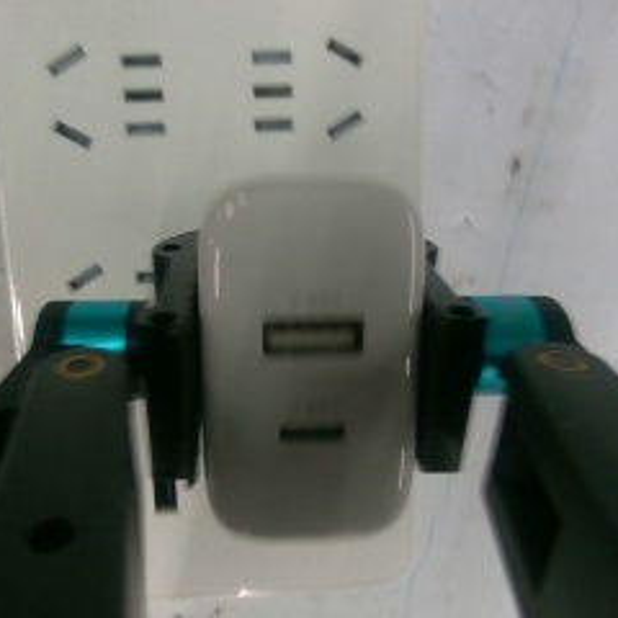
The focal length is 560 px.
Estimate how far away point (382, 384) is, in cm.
6.8
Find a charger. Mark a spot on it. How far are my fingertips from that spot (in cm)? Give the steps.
Where the fingertips would meet: pixel (288, 341), depth ≈ 11.2 cm
Charger: pixel (310, 240), depth ≈ 6.3 cm
Ahead = object depth - fingertip depth = 6.3 - 11.2 = -4.9 cm
Right of the fingertips ≈ -0.1 cm
Down from the fingertips ≈ -1.4 cm
Distance = √(ahead² + right² + down²) = √((-4.9)² + (-0.1)² + (-1.4)²) = 5.1 cm
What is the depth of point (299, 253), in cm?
6.3
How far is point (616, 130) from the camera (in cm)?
14.4
